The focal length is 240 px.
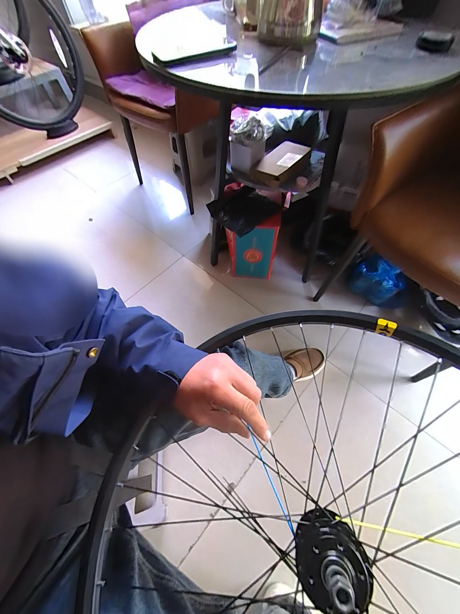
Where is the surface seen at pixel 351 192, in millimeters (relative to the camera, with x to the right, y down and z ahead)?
(492, -464, 966)

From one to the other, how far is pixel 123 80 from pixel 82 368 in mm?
1249

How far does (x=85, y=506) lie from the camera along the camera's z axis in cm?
34.7

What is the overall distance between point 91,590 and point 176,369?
25.7 cm

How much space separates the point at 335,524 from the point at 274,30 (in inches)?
32.23

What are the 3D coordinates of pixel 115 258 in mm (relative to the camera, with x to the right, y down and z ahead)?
(-605, -255, 1264)

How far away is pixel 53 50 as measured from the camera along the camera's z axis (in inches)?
57.21

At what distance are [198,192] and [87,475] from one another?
1410mm

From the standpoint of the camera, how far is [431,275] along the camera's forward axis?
59.5 centimetres

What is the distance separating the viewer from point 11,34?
1.148m

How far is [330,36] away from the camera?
1.623 ft

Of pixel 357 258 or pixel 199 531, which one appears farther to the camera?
pixel 357 258

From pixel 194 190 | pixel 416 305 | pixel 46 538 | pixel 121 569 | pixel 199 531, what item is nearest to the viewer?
pixel 46 538

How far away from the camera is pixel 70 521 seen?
1.058 feet

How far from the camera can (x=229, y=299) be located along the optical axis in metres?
1.129

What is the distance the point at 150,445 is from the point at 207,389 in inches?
8.45

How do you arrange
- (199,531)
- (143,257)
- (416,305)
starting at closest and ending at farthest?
(199,531), (416,305), (143,257)

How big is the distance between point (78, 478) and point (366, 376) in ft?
2.794

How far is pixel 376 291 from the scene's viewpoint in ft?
3.025

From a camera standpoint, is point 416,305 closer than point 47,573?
No

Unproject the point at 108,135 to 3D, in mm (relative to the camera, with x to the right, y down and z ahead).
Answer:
(-853, -1202, 1671)

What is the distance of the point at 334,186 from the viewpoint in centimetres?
99.2

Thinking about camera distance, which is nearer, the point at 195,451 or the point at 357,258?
the point at 195,451
